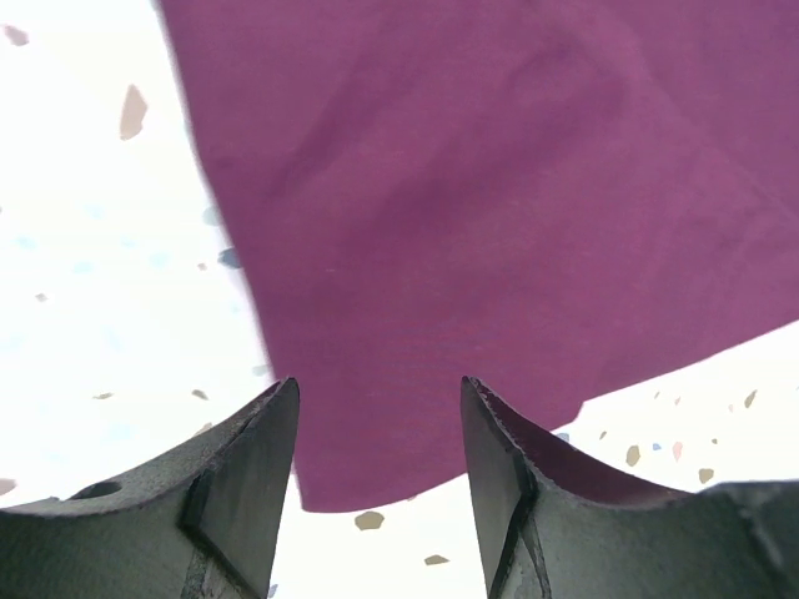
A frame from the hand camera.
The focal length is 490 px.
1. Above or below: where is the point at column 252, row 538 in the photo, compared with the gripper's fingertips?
Below
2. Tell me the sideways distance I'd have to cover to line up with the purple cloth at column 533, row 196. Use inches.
3.1in right
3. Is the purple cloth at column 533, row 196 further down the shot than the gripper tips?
No
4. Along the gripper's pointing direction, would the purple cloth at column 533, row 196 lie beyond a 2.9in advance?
Yes
